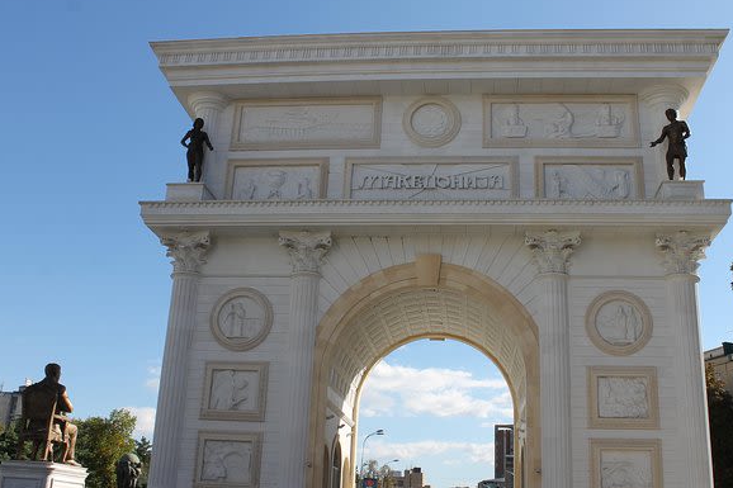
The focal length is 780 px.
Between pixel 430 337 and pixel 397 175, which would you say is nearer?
pixel 397 175

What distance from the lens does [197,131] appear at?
1083 inches

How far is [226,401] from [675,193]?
15795 mm

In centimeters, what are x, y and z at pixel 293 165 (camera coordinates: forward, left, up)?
(2750, 254, 274)

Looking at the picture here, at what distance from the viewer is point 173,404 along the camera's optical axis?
81.2 feet

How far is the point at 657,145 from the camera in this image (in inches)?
1024

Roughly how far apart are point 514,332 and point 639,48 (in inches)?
415

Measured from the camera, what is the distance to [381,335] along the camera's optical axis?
32.2 metres

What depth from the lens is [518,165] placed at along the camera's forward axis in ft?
86.8

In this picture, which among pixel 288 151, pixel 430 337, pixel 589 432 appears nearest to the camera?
pixel 589 432

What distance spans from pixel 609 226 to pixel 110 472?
66.5 m

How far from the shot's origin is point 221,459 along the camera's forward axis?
2435 cm

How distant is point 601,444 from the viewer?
23140 mm

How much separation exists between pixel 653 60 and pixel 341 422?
57.2 ft

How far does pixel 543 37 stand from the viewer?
26.7m

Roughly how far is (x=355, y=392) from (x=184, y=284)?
10785 millimetres

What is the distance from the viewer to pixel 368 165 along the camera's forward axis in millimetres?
27093

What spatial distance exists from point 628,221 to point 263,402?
1288 cm

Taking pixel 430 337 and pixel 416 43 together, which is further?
pixel 430 337

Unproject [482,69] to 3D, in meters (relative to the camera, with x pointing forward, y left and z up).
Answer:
(26.83, -3.97, 5.99)

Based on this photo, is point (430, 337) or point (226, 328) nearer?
point (226, 328)

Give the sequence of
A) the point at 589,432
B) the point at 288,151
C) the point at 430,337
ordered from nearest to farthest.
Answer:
the point at 589,432
the point at 288,151
the point at 430,337

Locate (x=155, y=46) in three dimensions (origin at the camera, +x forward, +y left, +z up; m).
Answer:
(28.29, 7.51, 7.03)
